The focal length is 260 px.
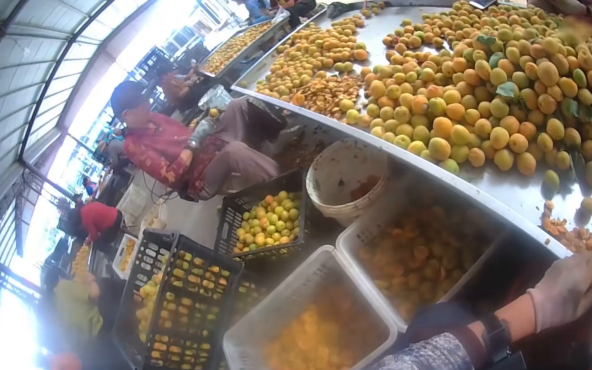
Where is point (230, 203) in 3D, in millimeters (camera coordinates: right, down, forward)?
(-314, 86, 1209)

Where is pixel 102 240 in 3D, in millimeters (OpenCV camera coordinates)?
(-2121, 530, 2204)

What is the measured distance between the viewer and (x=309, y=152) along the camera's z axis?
4.854 ft

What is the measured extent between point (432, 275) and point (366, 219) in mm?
258

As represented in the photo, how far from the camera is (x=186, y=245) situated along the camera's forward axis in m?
0.721

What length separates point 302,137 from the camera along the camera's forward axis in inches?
61.72

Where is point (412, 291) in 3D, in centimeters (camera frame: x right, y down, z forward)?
(32.5, 29.3, 63.0)

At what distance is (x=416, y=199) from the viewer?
795mm

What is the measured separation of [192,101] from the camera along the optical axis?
2.564 meters

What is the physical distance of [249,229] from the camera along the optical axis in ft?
3.801

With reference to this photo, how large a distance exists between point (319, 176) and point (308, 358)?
0.644m

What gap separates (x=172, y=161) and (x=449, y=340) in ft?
3.988

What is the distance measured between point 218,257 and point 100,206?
2097 millimetres

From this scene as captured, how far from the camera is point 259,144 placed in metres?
1.832

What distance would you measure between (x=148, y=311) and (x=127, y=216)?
2489mm

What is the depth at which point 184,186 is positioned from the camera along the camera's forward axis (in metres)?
1.183

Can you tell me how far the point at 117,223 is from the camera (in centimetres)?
216.6
